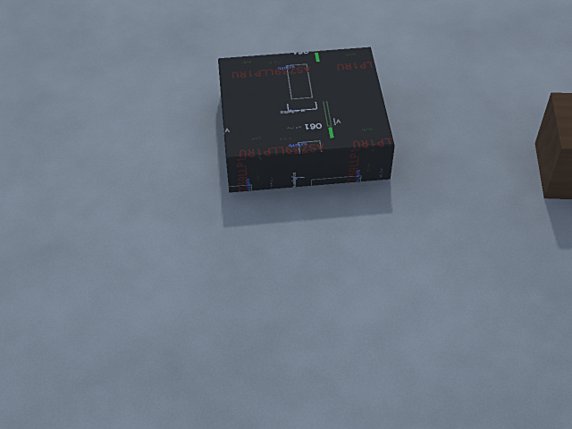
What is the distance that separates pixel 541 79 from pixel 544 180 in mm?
83

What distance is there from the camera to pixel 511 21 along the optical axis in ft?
1.774

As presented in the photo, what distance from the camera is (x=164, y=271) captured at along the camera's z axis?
0.427 meters

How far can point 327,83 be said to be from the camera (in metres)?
0.468

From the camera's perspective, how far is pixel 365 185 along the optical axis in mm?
460

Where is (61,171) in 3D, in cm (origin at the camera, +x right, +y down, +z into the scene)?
(-12.0, -2.3, 46.8)

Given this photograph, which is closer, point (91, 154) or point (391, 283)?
point (391, 283)

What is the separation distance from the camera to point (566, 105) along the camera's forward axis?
44.1cm

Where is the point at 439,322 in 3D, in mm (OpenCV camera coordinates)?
(71, 50, 408)

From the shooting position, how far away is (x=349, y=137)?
44.4cm

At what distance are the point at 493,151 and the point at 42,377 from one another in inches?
10.21

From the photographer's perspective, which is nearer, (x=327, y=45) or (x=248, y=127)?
(x=248, y=127)

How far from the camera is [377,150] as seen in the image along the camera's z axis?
442 millimetres

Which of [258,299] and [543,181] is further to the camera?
[543,181]

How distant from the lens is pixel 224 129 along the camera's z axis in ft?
1.471

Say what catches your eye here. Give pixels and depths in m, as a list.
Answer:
- box [304,120]: 0.451 m

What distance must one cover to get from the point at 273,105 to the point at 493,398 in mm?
185
